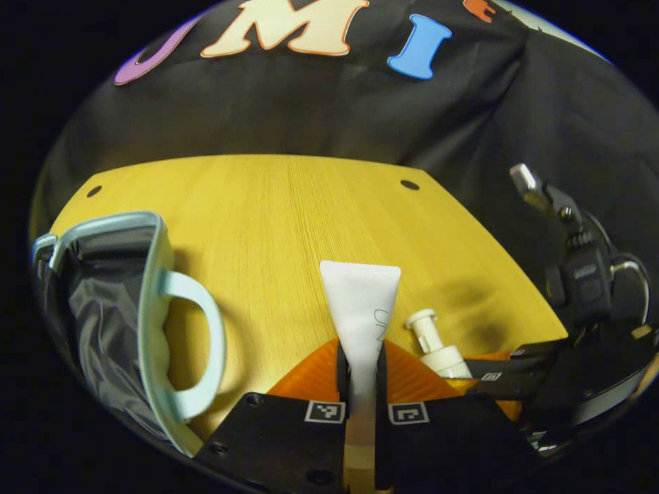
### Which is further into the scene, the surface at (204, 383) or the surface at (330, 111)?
the surface at (330, 111)

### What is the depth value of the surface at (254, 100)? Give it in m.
0.420 m

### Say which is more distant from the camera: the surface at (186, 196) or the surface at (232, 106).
the surface at (232, 106)

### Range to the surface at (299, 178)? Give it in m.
0.451 m

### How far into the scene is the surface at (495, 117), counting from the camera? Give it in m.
0.593 m

